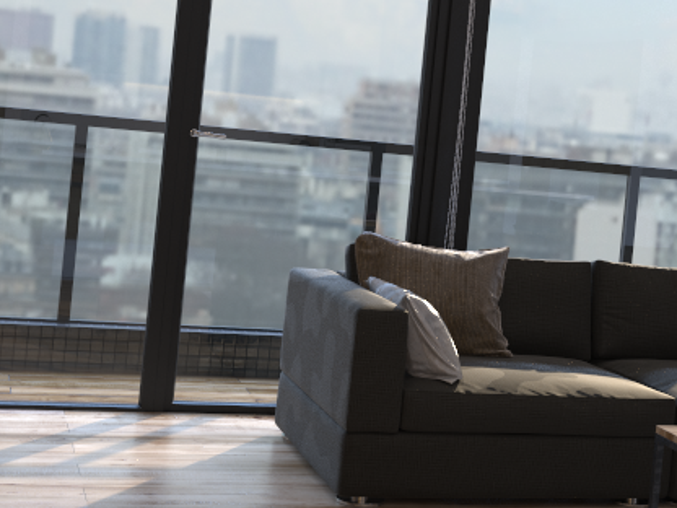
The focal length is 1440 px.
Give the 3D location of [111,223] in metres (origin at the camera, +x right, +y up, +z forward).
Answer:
(-0.80, 0.11, 5.27)

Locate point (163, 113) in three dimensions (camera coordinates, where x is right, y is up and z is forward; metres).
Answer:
(-0.62, 0.51, 5.26)

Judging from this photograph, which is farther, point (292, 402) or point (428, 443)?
point (292, 402)

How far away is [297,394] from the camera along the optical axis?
15.9 ft

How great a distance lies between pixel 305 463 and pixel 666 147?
2.06m

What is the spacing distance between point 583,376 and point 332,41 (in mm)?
1662

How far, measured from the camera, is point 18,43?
16.8 ft

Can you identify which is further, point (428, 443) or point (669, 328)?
point (669, 328)

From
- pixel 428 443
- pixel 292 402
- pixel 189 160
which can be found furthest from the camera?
pixel 189 160

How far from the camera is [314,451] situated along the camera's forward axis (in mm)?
4533

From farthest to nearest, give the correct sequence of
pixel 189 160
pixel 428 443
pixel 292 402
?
1. pixel 189 160
2. pixel 292 402
3. pixel 428 443

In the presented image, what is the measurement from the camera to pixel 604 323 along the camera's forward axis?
511cm

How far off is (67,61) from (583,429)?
87.5 inches

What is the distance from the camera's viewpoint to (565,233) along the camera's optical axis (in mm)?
5691

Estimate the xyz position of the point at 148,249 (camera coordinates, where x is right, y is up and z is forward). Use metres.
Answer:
(-0.67, 0.02, 5.31)

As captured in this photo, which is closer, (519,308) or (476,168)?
(519,308)

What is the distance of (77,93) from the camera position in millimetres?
5188

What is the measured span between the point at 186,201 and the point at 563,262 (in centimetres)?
138

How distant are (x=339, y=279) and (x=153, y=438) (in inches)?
31.9

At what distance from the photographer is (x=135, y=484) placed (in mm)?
4342

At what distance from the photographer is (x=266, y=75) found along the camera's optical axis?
5.35 meters

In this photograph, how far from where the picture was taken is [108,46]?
520 centimetres

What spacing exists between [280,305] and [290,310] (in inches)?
16.8
